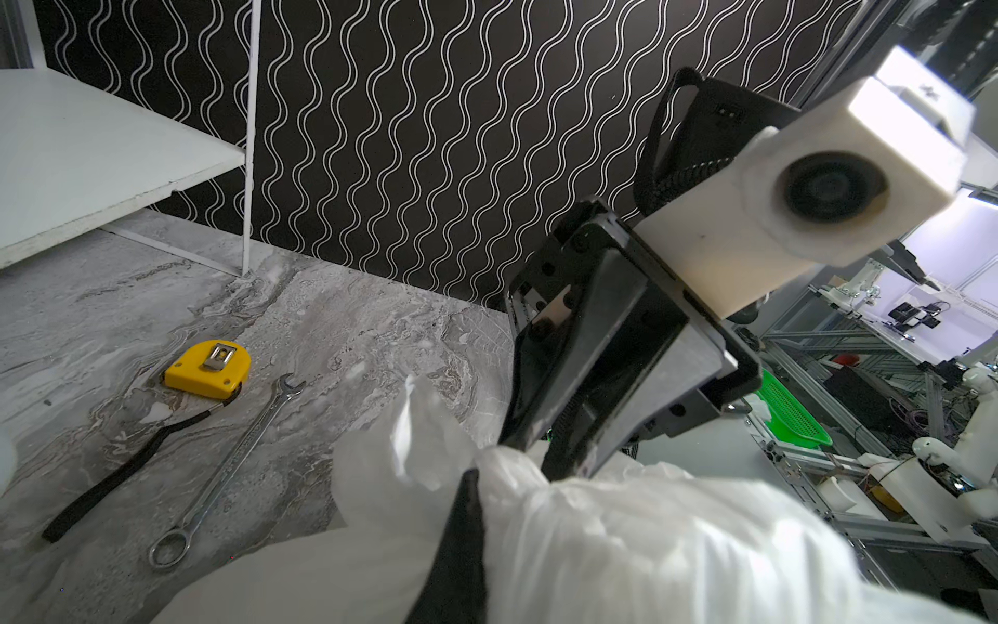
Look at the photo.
Q1. Determine the axial distance between the fingertips and the tape measure at (208, 367).
A1. 0.214 meters.

Q2. Sideways adjustment for the tape measure at (208, 367)?
A2. 0.269 meters to the left.

